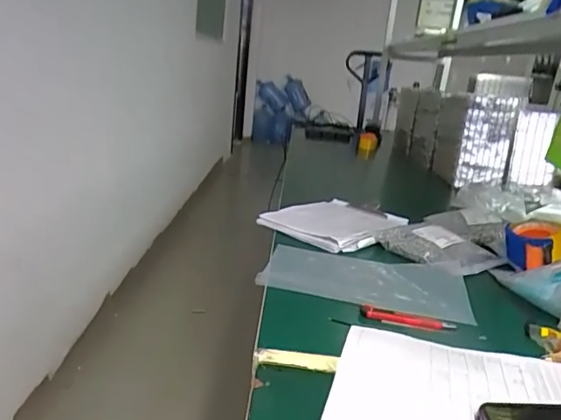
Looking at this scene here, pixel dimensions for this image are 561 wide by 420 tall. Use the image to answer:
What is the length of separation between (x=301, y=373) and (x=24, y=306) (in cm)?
128.5

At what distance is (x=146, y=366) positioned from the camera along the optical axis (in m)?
1.98

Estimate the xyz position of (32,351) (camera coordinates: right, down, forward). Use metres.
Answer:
(-0.793, 0.453, 1.528)

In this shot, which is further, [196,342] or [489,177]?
[196,342]

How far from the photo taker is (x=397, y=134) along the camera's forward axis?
2580 millimetres

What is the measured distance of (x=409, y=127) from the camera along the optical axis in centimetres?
241.4

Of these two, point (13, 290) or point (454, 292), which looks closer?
point (454, 292)

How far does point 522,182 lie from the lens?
1832mm

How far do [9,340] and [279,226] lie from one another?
1.01 m

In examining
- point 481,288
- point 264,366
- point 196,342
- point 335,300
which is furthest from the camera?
point 196,342

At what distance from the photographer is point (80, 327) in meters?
1.79

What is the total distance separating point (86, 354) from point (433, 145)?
164.1 cm

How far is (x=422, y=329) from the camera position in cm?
67.6

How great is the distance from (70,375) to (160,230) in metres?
1.21

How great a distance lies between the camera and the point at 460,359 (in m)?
0.61

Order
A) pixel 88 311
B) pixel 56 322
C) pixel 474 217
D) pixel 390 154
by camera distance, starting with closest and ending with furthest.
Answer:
pixel 474 217 < pixel 56 322 < pixel 88 311 < pixel 390 154

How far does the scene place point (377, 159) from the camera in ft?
9.58

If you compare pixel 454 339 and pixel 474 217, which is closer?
pixel 454 339

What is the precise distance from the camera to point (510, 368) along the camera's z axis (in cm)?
59.3

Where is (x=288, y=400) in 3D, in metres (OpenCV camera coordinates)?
(0.009, 0.198, 0.501)

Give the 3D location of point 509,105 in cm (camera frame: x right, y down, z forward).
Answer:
(79.1, -36.2, 173.9)

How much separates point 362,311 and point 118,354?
1518 millimetres

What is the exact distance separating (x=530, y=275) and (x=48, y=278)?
4.657 feet
